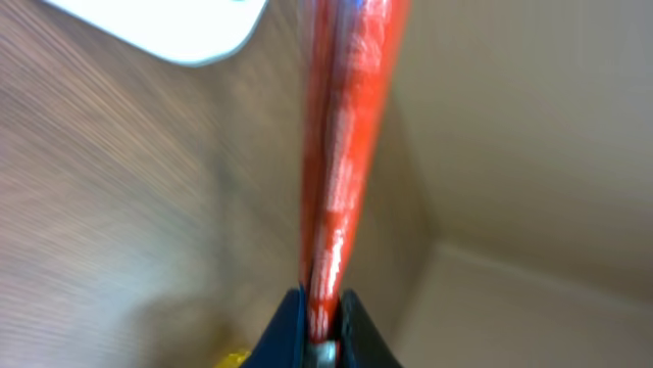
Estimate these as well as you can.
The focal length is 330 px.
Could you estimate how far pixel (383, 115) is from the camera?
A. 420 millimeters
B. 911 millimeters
A. 420 millimeters
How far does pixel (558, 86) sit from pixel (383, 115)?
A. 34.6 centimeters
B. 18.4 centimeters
B. 18.4 centimeters
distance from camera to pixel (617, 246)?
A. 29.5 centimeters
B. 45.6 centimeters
B. 45.6 centimeters
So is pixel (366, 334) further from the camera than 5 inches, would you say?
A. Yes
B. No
B. No
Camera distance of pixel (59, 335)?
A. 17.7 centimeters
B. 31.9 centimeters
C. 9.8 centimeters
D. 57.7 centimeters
A. 17.7 centimeters
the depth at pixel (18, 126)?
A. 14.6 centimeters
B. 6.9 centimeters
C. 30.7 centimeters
A. 14.6 centimeters
